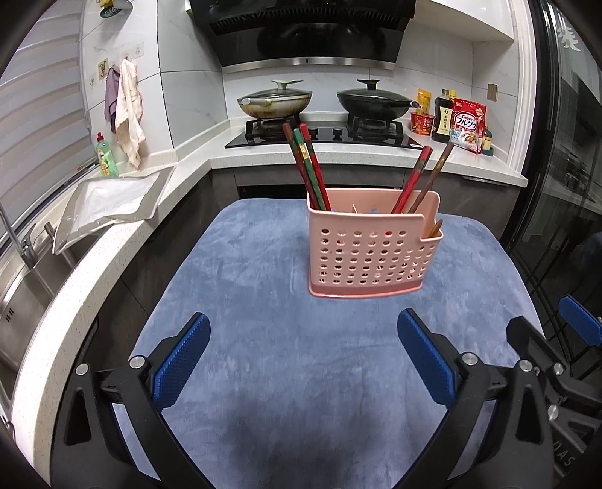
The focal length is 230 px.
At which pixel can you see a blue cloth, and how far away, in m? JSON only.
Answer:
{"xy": [264, 337], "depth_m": 0.288}

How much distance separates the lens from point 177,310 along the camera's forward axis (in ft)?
1.04

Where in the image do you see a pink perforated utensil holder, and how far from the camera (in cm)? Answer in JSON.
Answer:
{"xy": [373, 248], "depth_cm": 27.5}

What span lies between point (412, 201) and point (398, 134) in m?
0.71

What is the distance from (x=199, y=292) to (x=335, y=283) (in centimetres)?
21.7

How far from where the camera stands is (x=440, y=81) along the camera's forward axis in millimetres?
893

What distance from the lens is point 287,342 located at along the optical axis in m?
0.28

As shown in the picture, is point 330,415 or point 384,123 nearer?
point 330,415

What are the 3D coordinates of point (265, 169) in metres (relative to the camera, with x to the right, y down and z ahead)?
(-0.123, -0.252, 0.751)

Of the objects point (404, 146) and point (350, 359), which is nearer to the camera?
point (350, 359)

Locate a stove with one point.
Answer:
(320, 131)

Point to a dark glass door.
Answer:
(557,187)

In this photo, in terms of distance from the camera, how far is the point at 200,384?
0.23 meters

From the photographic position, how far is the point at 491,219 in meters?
0.79

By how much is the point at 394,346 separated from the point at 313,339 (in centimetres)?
11.0

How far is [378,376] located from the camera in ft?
0.78

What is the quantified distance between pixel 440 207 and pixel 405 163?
255mm

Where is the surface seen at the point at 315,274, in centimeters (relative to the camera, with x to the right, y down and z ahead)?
(1.9, 4.2, 31.9)

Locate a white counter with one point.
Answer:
(95, 256)

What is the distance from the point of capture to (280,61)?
89.0 centimetres

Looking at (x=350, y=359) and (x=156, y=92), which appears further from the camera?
(x=156, y=92)

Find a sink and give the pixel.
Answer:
[22,286]

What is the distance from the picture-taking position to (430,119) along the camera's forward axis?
90.6 cm
